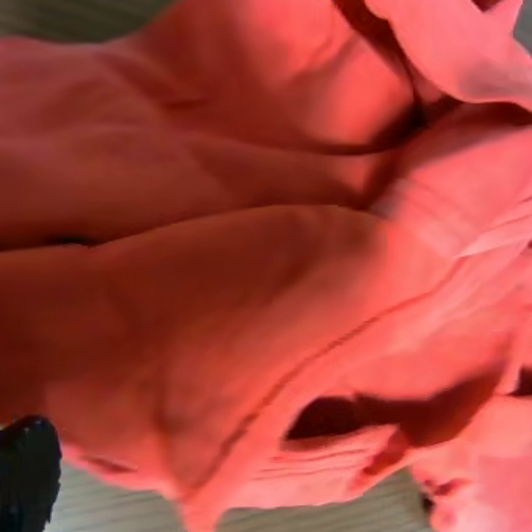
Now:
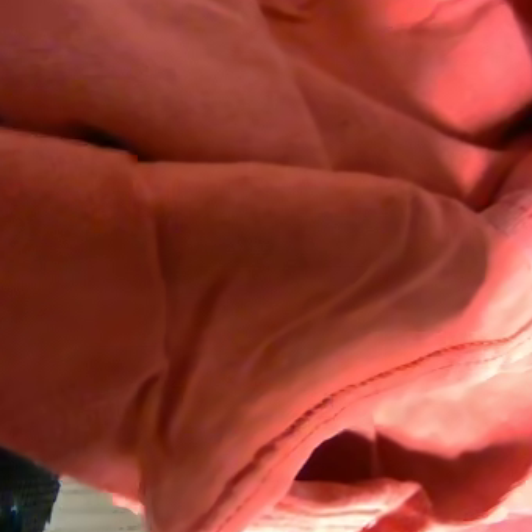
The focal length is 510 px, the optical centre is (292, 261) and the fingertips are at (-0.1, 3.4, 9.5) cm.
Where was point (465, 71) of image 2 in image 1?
[342, 100]
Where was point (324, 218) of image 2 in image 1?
[227, 248]
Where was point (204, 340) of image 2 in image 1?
[169, 348]
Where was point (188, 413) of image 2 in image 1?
[177, 401]
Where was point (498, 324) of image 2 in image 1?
[417, 284]
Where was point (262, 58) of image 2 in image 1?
[158, 149]
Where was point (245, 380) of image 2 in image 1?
[213, 370]
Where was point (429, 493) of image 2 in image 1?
[405, 429]
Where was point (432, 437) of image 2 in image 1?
[407, 387]
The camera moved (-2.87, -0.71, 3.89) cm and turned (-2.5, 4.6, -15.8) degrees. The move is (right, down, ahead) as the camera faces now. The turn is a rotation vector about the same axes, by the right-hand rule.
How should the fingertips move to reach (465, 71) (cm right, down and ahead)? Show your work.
Same point in image 1: (342, 100)
Lens distortion: small
Corrected for the turn = (342, 100) rotated by (2.5, -4.6, 15.8) degrees = (347, 91)
Disparity in x = 347 − 465 = -118 px
Pixels from centre = 347 − 292 = 55 px
Depth = (focal length × move right − pixels from centre × move ahead) / disparity = (510 × (-2.87) − 55 × 3.89) / (-118) = (-1463.7 − 213.95) / (-118) = -1677.65 / (-118) = 14.2 cm
Right of the camera = (x − centre x) × depth / focal length = (465 − 292) × 14.2 / 510 = 4.8 cm
Down from the camera = (y − centre y) × depth / focal length = (71 − 261) × 14.2 / 510 = -5.3 cm
From the fingertips = (right, down, depth) − fingertips = (4.8, -5.3, 14.2) − (-0.1, 3.4, 9.5) = (4.9, -8.7, 4.7) cm
Is that point where the fingertips would close? no
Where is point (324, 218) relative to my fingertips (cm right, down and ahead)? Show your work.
Same point in image 1: (227, 248)
Lens distortion: small
Corrected for the turn = (227, 248) rotated by (2.5, -4.6, 15.8) degrees = (194, 202)
Disparity in x = 194 − 324 = -130 px
Pixels from centre = 194 − 292 = -98 px
Depth = (focal length × move right − pixels from centre × move ahead) / disparity = (510 × (-2.87) − (-98) × 3.89) / (-130) = (-1463.7 − (-381.22)) / (-130) = -1082.48 / (-130) = 8.3 cm
Right of the camera = (x − centre x) × depth / focal length = (324 − 292) × 8.3 / 510 = 0.5 cm
Down from the camera = (y − centre y) × depth / focal length = (218 − 261) × 8.3 / 510 = -0.7 cm
From the fingertips = (right, down, depth) − fingertips = (0.5, -0.7, 8.3) − (-0.1, 3.4, 9.5) = (0.6, -4.1, -1.2) cm
Is that point where the fingertips would close? no
